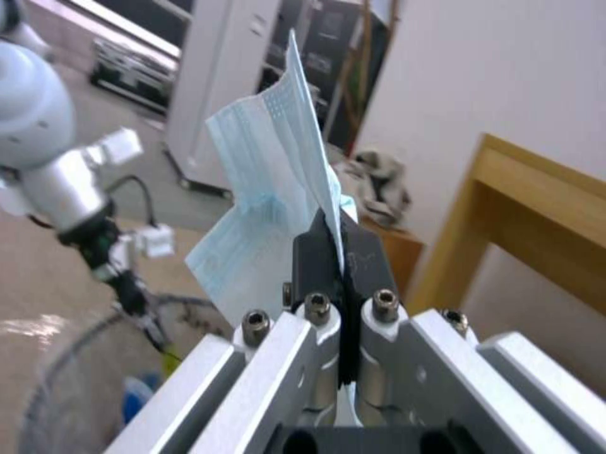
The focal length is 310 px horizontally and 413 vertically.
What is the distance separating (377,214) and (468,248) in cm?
33.1

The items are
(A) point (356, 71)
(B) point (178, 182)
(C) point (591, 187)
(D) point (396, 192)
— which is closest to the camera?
(C) point (591, 187)

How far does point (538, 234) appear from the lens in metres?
1.01

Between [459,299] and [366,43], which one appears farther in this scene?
[366,43]

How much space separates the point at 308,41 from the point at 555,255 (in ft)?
7.76

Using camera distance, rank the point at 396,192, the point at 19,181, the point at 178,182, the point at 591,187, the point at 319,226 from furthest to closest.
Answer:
the point at 178,182
the point at 396,192
the point at 591,187
the point at 19,181
the point at 319,226

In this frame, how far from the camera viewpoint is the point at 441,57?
1.55 meters

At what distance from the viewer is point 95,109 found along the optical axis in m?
2.18

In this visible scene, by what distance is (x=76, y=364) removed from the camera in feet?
1.17

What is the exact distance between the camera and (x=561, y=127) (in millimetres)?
1158

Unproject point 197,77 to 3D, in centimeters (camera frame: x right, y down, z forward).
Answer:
(-62.1, -65.9, 179.9)

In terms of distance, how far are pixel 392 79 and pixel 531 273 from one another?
1.04m

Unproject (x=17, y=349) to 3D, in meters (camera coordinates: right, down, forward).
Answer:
(-0.654, 0.210, 0.705)

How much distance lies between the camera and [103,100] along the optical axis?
7.963ft

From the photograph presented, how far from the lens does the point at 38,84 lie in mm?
307

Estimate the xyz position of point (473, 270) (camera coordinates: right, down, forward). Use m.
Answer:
(0.656, 0.123, 1.186)

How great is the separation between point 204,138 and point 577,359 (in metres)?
1.83

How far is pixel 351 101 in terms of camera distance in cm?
229.6

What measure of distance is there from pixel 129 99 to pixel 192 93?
50.72 inches

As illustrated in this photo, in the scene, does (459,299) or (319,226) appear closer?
(319,226)

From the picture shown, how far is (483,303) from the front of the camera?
1279 mm

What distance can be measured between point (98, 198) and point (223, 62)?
153.2cm

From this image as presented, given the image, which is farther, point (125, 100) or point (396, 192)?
point (125, 100)
